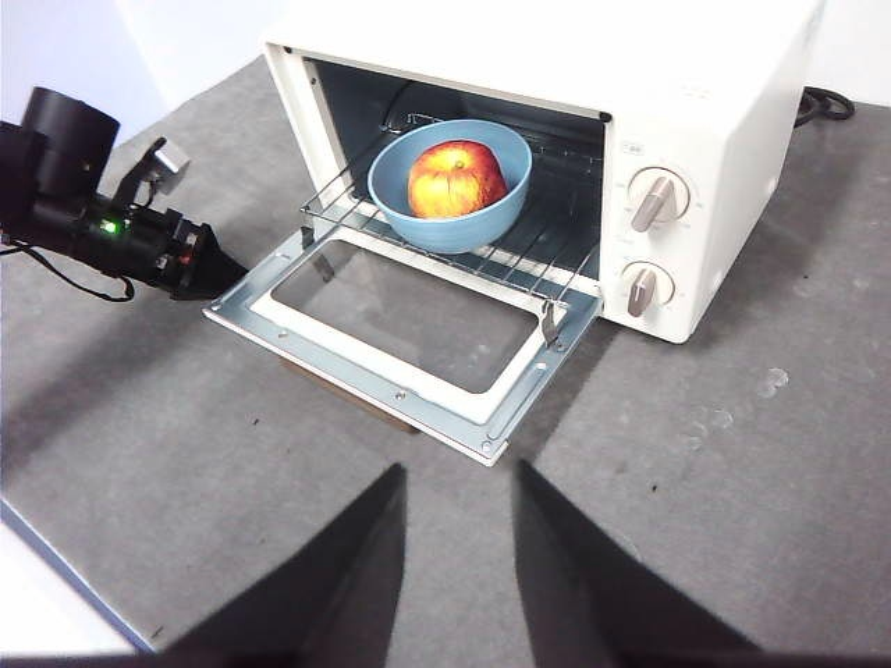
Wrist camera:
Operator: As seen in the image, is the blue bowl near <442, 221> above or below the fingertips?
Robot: Above
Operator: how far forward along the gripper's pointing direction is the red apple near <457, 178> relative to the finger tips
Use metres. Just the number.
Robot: 0.340
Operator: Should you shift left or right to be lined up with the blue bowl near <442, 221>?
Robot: left
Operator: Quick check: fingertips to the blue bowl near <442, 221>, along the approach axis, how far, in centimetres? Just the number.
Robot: 31.6
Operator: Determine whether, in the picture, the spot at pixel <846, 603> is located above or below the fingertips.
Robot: Below
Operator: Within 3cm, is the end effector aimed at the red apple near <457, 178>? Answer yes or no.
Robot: Yes
